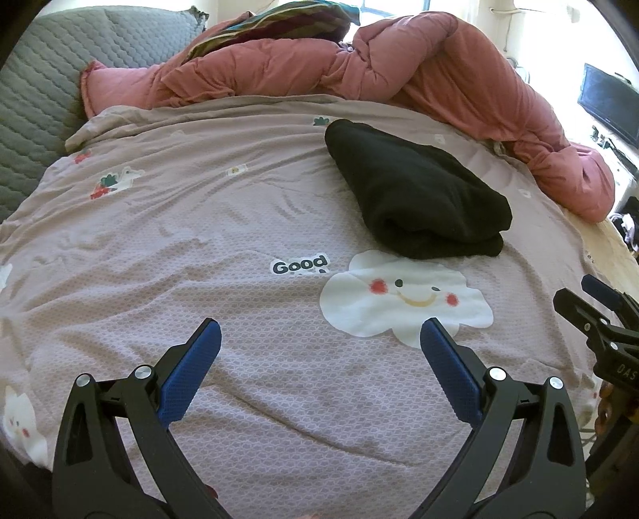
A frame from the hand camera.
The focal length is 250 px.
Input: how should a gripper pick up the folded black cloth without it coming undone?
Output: pinch all the folded layers together and lift slowly, ideally supporting it from both sides.
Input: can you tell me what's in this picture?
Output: a folded black garment lies on a bed with a pale printed sheet, with a bunched-up pink quilt behind it and robot grippers reaching in from the bottom and right.
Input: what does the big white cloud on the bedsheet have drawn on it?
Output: it has a smiling face with red cheeks.
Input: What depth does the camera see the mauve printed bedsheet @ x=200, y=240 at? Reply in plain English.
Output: About 8.4 in.
